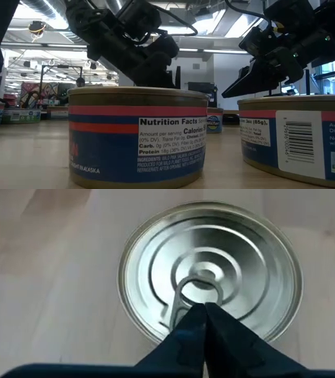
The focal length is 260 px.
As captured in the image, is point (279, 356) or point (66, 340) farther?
point (66, 340)

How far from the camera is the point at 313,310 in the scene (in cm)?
15.3

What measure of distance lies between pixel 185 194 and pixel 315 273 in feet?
0.368

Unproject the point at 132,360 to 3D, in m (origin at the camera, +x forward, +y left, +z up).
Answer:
(0.147, 0.019, -0.042)

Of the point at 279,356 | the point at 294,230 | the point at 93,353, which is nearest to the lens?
the point at 279,356

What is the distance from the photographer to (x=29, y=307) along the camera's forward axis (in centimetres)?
16.7

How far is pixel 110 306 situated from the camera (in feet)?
0.537

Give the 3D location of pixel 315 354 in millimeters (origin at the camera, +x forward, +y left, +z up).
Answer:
(141, -81, -39)

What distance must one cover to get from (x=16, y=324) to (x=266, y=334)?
0.142 m

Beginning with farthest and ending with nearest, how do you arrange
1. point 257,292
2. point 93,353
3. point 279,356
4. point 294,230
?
point 294,230 > point 93,353 > point 257,292 > point 279,356

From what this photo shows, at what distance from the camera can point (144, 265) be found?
12.4 centimetres

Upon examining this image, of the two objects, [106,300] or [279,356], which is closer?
[279,356]

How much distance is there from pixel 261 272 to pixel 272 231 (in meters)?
0.021

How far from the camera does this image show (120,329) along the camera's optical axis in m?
0.156

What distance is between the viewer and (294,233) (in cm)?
18.1

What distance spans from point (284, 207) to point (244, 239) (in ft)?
0.304

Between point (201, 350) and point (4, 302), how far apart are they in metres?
0.151

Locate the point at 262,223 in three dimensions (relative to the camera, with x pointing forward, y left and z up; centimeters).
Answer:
(12.6, -4.7, 2.9)

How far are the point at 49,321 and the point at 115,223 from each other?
8.3 cm

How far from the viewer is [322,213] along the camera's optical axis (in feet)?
0.616

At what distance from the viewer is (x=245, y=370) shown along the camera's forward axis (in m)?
0.059

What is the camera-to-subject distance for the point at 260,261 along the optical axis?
0.401ft
